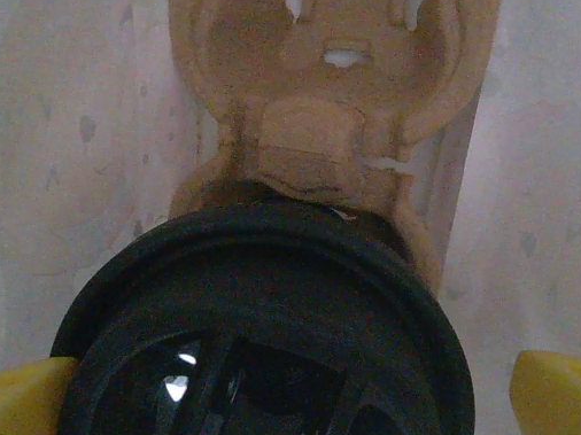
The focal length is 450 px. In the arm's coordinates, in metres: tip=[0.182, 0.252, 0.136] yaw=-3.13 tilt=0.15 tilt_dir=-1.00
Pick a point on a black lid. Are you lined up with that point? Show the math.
Black lid: pixel (269, 355)
Spot straight below the gripper: (299, 375)
Offset right in the image ≈ -0.005 m
Offset up in the image ≈ 0.008 m
Image right, in the arm's axes = (cos(yaw), sin(yaw)) = (cos(-3.13), sin(-3.13)) = (-1.000, -0.012)
Image up, in the arm's axes = (-sin(yaw), cos(yaw)) = (0.012, -1.000)
Move = offset right × image right + offset up × image up = -0.005 × (-1.000, -0.012) + 0.008 × (0.012, -1.000) = (0.005, -0.008) m
Goal = tip + move = (0.182, 0.252) + (0.005, -0.008) = (0.187, 0.244) m
Distance to move = √(0.005² + (-0.008)²) = 0.009 m
Lined up (within 0.02 m)? 0.009 < 0.02, so yes
